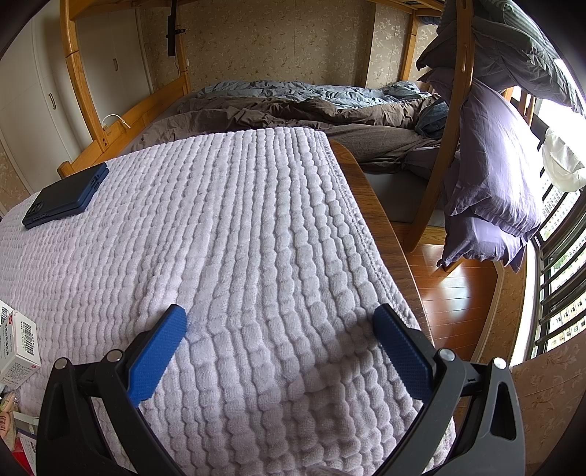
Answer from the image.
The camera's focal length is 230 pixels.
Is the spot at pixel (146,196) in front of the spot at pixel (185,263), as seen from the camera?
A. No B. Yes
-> A. No
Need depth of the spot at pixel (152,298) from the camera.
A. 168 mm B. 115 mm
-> B. 115 mm
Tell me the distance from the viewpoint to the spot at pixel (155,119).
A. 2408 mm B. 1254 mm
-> B. 1254 mm
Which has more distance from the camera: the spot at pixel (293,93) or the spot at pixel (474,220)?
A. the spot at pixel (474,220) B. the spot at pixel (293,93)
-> B. the spot at pixel (293,93)
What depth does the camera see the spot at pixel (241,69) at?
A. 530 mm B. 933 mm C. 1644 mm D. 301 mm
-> C. 1644 mm
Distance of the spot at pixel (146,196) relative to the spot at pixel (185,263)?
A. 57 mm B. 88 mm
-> B. 88 mm
